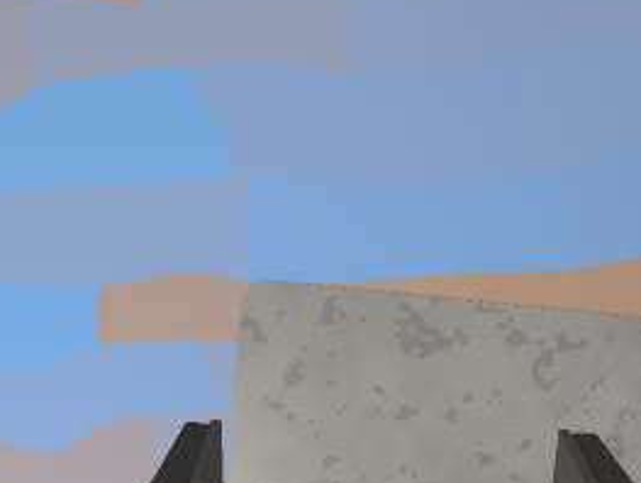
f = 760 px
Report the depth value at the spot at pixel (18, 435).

Estimated at 0.245m.

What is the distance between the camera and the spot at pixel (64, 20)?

Somewhere near 0.207m.

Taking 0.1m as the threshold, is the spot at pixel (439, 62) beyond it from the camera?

Yes.

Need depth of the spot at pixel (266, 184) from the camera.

Approximately 0.218m.

